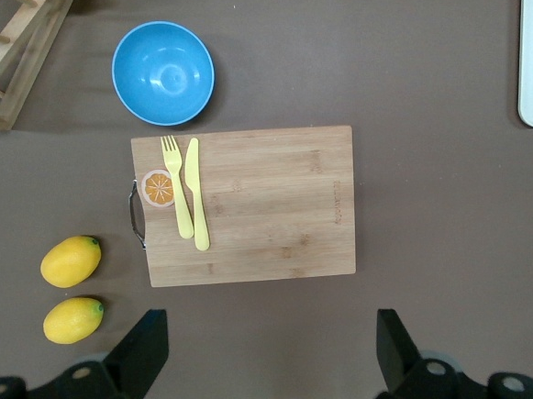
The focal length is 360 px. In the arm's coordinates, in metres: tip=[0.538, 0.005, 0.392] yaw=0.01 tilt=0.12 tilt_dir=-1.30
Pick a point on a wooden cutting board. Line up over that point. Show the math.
Wooden cutting board: pixel (277, 187)
Going straight down, the gripper lands at: (280, 172)
Error right in the image ≈ -0.006 m
Error up in the image ≈ -0.023 m
Image right, in the arm's axes = (cos(yaw), sin(yaw)) = (cos(0.01), sin(0.01)) = (1.000, 0.010)
Image up, in the arm's axes = (-sin(yaw), cos(yaw)) = (-0.010, 1.000)
Move = error right × image right + error up × image up = -0.006 × (1.000, 0.010) + (-0.023) × (-0.010, 1.000) = (-0.006, -0.023) m
Target = tip + move = (0.538, 0.005) + (-0.006, -0.023) = (0.532, -0.018) m
Length of the move = √((-0.006)² + (-0.023)²) = 0.024 m
Lined up before the move (within 0.02 m)? 0.024 ≥ 0.02, so no
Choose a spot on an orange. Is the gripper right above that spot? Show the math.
Orange: pixel (157, 185)
Going straight down, the gripper lands at: (280, 172)
Error right in the image ≈ -0.186 m
Error up in the image ≈ -0.013 m
Image right, in the arm's axes = (cos(yaw), sin(yaw)) = (cos(0.01), sin(0.01)) = (1.000, 0.010)
Image up, in the arm's axes = (-sin(yaw), cos(yaw)) = (-0.010, 1.000)
Move = error right × image right + error up × image up = -0.186 × (1.000, 0.010) + (-0.013) × (-0.010, 1.000) = (-0.186, -0.015) m
Target = tip + move = (0.538, 0.005) + (-0.186, -0.015) = (0.352, -0.010) m
Length of the move = √((-0.186)² + (-0.015)²) = 0.187 m
Lined up (within 0.02 m)? 0.187 ≥ 0.02, so no
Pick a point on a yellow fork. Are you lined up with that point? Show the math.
Yellow fork: pixel (173, 160)
Going straight down, the gripper lands at: (280, 172)
Error right in the image ≈ -0.158 m
Error up in the image ≈ 0.025 m
Image right, in the arm's axes = (cos(yaw), sin(yaw)) = (cos(0.01), sin(0.01)) = (1.000, 0.010)
Image up, in the arm's axes = (-sin(yaw), cos(yaw)) = (-0.010, 1.000)
Move = error right × image right + error up × image up = -0.158 × (1.000, 0.010) + 0.025 × (-0.010, 1.000) = (-0.158, 0.023) m
Target = tip + move = (0.538, 0.005) + (-0.158, 0.023) = (0.380, 0.028) m
Length of the move = √((-0.158)² + 0.023²) = 0.160 m
Lined up (within 0.02 m)? 0.160 ≥ 0.02, so no
